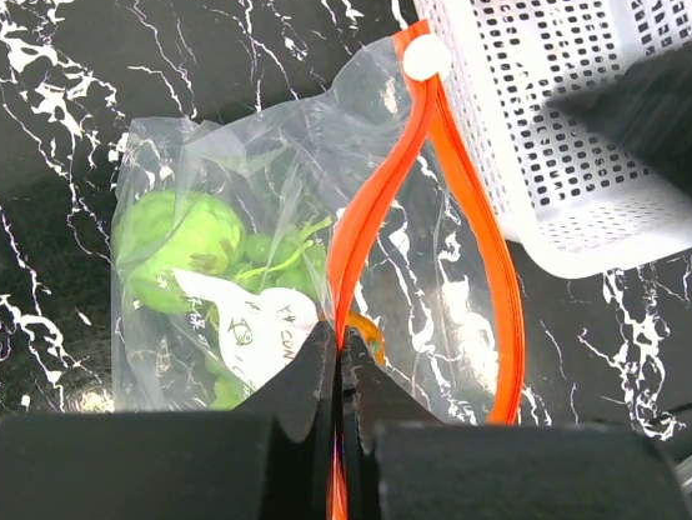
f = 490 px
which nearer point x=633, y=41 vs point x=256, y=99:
point x=256, y=99
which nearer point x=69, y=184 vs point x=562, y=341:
point x=69, y=184
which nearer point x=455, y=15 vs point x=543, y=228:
point x=455, y=15
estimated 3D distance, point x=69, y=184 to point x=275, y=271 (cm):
14.3
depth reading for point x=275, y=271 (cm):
32.1
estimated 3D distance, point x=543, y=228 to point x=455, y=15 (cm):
17.5
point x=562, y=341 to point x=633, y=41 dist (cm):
27.3
